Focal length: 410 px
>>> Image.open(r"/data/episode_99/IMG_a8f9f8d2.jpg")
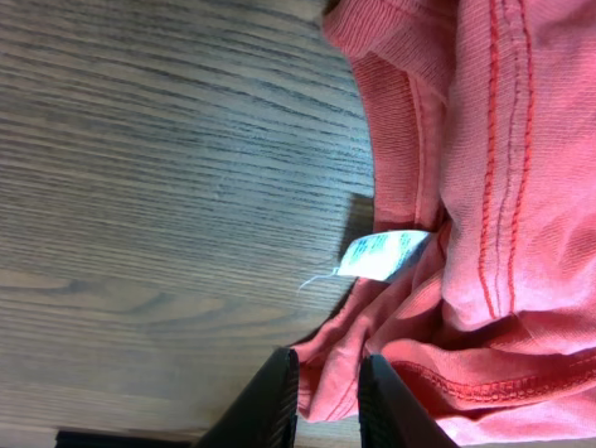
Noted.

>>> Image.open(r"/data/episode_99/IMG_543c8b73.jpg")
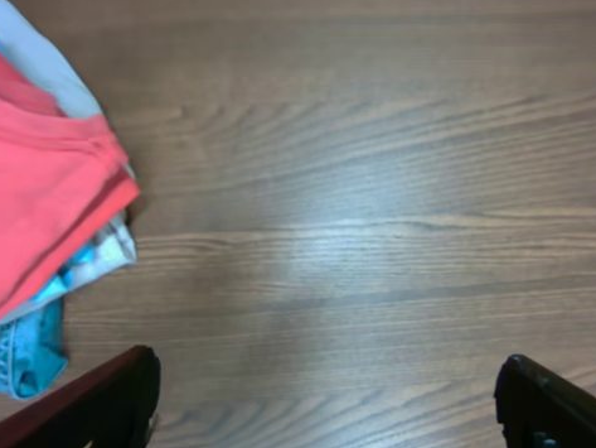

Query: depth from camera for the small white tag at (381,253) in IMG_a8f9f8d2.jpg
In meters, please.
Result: 0.151
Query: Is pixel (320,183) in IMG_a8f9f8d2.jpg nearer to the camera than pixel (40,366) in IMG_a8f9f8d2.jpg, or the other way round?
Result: pixel (320,183) in IMG_a8f9f8d2.jpg
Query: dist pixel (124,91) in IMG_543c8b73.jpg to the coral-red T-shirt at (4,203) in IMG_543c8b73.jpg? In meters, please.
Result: 0.187
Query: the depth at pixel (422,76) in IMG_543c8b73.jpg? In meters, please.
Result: 0.412
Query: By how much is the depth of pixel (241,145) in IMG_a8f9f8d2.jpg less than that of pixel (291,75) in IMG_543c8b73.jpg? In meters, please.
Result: 0.278
